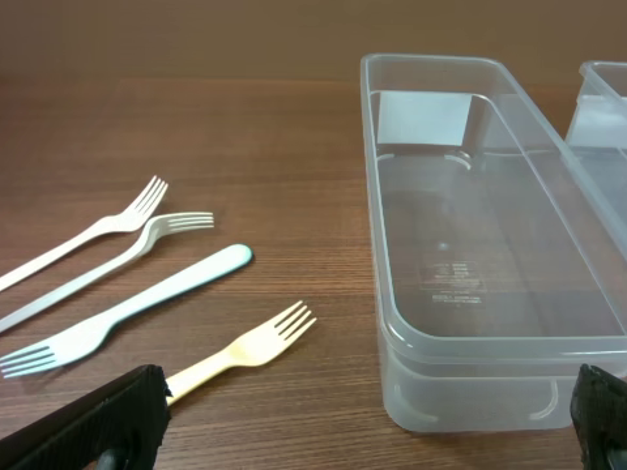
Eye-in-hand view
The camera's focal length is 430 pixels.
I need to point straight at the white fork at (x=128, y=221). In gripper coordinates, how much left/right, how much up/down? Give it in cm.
left: 19.7 centimetres, down: 6.6 centimetres

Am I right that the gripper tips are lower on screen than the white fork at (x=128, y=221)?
yes

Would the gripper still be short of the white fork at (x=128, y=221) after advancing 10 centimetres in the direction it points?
yes

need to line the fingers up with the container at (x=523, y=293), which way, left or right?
right

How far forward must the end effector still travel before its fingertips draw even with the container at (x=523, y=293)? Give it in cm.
19.2 centimetres

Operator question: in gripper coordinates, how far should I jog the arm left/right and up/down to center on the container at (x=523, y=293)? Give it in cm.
right: 11.1 centimetres, down: 10.3 centimetres

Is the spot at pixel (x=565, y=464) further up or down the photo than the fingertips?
down

